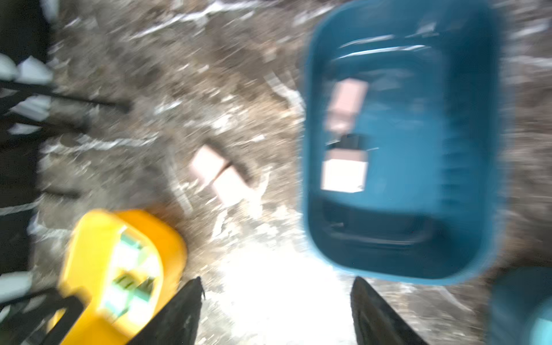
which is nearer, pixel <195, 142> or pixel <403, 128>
Pixel <403, 128>.
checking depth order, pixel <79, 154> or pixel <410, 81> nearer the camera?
Pixel <410, 81>.
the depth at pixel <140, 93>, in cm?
~33.1 cm.
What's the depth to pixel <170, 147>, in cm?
~31.8 cm.
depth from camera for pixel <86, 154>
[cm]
~36.6 cm.
